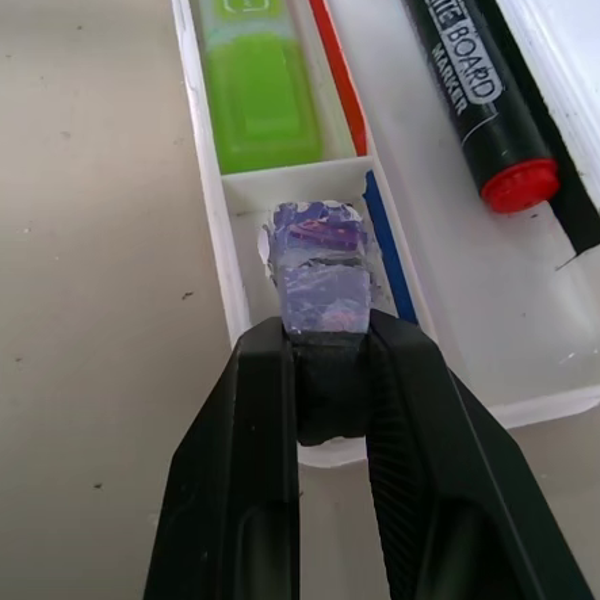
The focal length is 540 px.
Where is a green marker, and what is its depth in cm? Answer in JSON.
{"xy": [262, 103], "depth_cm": 13.5}
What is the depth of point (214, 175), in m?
0.13
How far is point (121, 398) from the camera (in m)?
0.12
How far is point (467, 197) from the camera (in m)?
0.14
